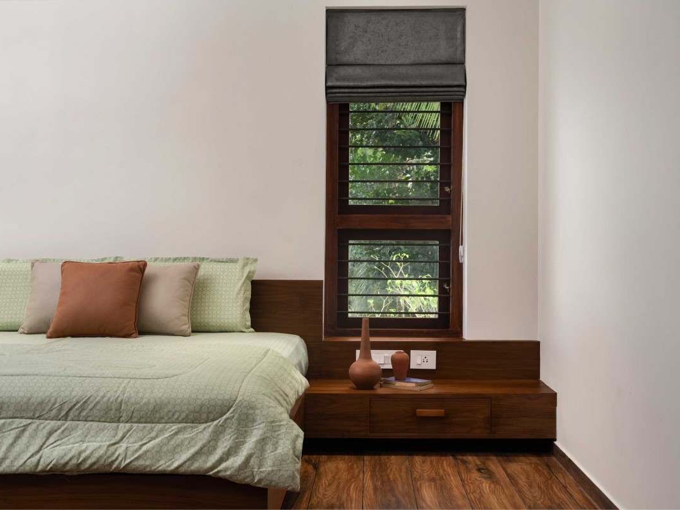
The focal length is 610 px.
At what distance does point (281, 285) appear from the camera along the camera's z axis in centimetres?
310

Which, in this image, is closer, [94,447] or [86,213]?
[94,447]

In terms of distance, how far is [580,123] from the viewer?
2.48 m

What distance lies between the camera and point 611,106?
214 cm

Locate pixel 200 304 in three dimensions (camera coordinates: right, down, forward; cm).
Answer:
(-67, 24, 291)

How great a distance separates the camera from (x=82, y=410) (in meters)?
1.67

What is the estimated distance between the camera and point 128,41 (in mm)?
3201

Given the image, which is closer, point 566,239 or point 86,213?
point 566,239

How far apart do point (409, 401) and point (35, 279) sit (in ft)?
6.04

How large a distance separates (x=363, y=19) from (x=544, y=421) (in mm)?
2206

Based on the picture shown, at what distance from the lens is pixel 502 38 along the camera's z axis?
3.15m

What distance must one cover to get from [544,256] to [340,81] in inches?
54.0

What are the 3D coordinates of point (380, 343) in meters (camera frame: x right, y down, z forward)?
(0.20, 0.44, 3.05)

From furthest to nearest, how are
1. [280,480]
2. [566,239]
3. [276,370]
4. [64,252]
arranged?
1. [64,252]
2. [566,239]
3. [276,370]
4. [280,480]

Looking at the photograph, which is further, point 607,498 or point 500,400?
point 500,400

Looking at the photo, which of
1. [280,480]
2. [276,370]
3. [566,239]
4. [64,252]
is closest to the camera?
[280,480]

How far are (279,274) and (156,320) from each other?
0.69 m

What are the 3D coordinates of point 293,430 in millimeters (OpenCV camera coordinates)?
(-129, 484, 1673)

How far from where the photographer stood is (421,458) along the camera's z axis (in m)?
2.72

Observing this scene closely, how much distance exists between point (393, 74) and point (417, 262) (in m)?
0.99

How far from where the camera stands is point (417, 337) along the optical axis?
10.6 ft

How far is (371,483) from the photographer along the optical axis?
239 centimetres

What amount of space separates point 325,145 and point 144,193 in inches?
38.7
